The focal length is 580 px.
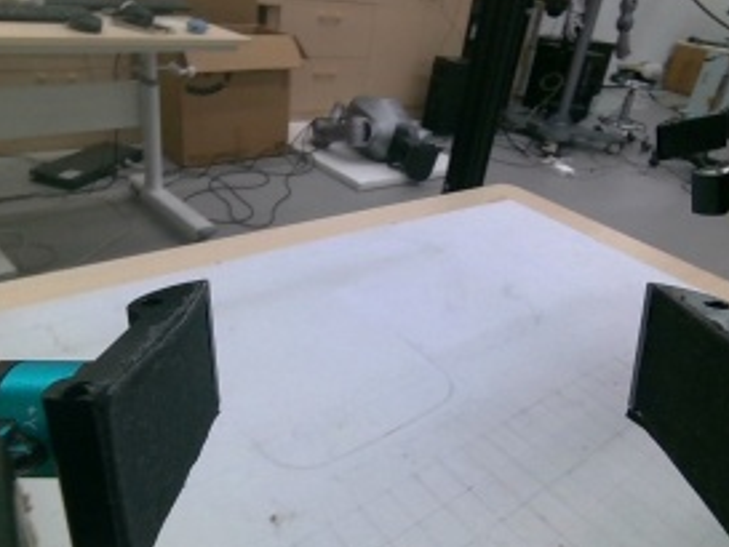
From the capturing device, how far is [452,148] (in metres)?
1.58

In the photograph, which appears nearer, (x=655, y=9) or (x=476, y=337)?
(x=476, y=337)

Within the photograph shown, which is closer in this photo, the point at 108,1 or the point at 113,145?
the point at 108,1

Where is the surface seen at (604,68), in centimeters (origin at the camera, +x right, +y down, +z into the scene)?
(147.9, -126.3, 355.8)

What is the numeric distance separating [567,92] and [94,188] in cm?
269.9

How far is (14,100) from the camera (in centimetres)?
163.2

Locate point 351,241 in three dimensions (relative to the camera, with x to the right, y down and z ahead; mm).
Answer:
(-13, -31, 561)

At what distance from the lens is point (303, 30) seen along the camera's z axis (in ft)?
9.06

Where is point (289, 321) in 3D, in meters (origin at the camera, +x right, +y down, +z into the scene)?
(-0.055, 0.036, 0.432)

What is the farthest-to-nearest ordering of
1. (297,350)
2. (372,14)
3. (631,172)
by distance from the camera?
(631,172), (372,14), (297,350)

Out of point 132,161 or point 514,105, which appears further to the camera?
point 514,105

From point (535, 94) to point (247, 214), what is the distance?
237.2 centimetres

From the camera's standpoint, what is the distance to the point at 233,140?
247.5 cm

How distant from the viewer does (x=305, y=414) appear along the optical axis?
0.35 metres

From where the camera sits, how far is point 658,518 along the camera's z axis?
0.31 metres

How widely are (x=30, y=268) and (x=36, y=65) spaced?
829 mm

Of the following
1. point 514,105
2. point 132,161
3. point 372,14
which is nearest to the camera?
point 132,161

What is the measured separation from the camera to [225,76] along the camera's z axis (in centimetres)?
231.5

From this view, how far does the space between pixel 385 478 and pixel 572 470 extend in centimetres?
11.2

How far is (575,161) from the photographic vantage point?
3261 millimetres

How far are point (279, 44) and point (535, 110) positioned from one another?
1.90 metres

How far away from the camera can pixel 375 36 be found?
3032 millimetres

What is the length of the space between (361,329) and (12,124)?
1.65 meters
